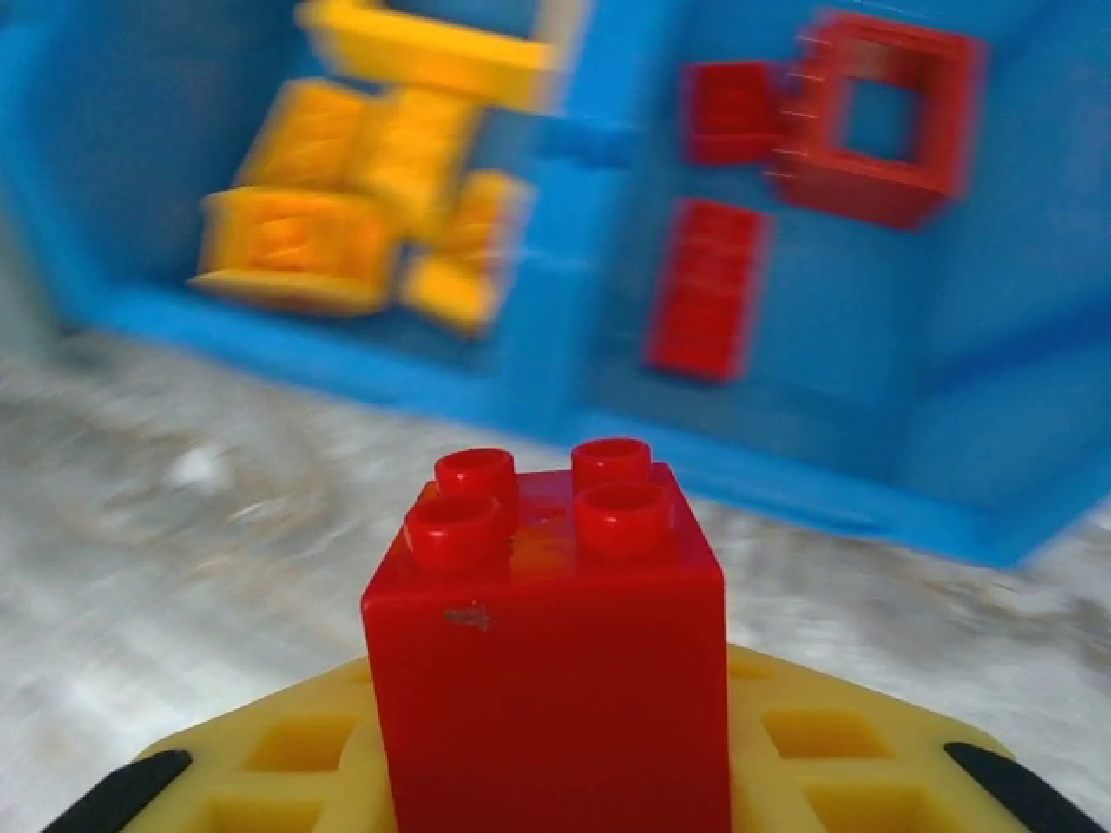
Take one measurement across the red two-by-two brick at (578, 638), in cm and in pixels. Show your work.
True span ≈ 3.0 cm
Endpoints: (369, 644), (723, 634)
Span in the image = √((723 − 369)² + (644 − 634)²) = 354 px
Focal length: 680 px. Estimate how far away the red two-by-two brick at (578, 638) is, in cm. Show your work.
Depth = focal length × true span ÷ span in the image = 680 × 3.0 ÷ 354 = 5.8 cm
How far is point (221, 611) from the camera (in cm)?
25.4
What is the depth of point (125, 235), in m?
0.214
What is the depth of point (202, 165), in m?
0.241
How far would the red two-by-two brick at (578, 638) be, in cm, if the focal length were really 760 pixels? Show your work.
Depth = focal length × true span ÷ span in the image = 760 × 3.0 ÷ 354 = 6.4 cm
